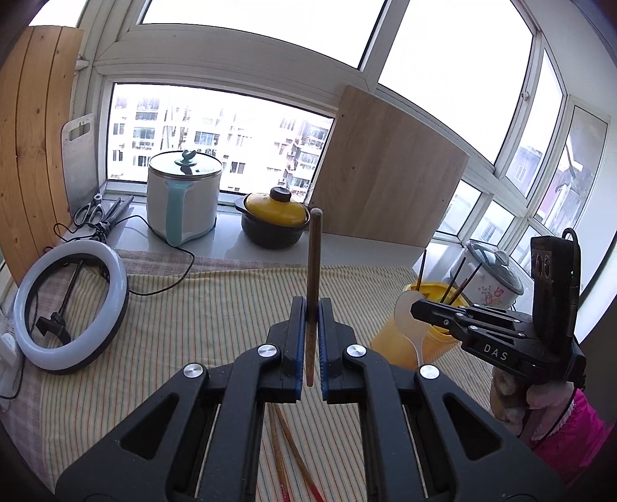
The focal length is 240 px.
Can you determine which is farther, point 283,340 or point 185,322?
point 185,322

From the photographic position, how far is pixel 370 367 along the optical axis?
69 millimetres

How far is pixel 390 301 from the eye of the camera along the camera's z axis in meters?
0.523

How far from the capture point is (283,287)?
450 mm

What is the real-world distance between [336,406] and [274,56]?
0.681m

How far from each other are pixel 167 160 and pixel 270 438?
1.718 ft

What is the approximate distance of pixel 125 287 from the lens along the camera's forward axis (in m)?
0.264

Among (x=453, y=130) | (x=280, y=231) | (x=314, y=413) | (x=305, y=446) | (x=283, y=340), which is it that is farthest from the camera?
(x=453, y=130)

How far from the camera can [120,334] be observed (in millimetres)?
241

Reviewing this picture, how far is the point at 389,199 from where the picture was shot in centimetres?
70.0

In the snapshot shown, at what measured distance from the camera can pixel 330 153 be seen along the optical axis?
0.567m

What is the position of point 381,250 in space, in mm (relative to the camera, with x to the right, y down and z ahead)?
(228, 20, 730)

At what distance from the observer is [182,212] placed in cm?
37.8

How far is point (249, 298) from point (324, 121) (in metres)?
0.508

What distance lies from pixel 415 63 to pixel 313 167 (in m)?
0.505

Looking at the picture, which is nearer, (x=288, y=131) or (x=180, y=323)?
(x=180, y=323)

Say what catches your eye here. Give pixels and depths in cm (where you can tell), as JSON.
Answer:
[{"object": "spoon", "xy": [408, 319]}, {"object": "leaning wooden board", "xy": [385, 170], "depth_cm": 63.8}, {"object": "floral white pot", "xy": [494, 273], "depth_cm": 52.3}, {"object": "wooden chopstick", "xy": [313, 270], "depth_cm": 10.9}, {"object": "yellow-lidded black pot", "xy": [273, 224], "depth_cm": 49.2}, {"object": "white-and-teal cooker", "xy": [184, 197], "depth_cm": 37.3}]

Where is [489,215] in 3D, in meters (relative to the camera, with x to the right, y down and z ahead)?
(1.149, -0.185, 1.184)
